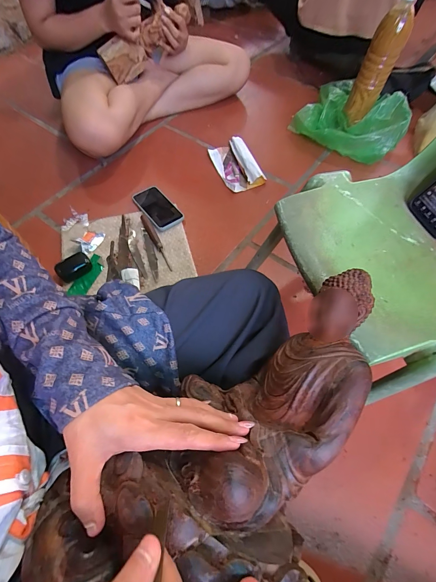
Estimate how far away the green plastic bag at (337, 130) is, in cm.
86.3
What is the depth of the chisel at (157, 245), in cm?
71.1
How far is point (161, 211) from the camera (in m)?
0.756
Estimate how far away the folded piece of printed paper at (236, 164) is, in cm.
83.0
